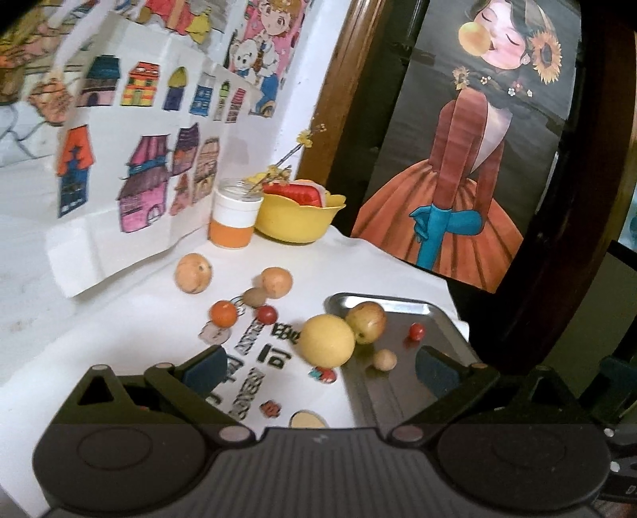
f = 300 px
If I'm looking through this camera, how far away is the point at column 109, row 80? Answer in mm. Reply in plain English.
=> The camera sees the point at column 109, row 80 at a depth of 165 millimeters.
distance camera the point at column 426, row 110
Answer in mm. Reply in plain English.
=> Relative to the camera, the point at column 426, row 110 sits at a depth of 764 millimeters.
How much larger is the depth of the point at column 215, row 209 than that of the point at column 157, row 130? Answer in mm. Reply in plain English.
=> How much farther the point at column 215, row 209 is than the point at column 157, row 130 from the camera: 210 millimeters.
Of the point at column 176, row 418 and the point at column 422, row 289, which sits deeper in the scene? Reply in plain English.
=> Of the point at column 176, row 418 and the point at column 422, row 289, the more remote from the camera is the point at column 422, row 289.
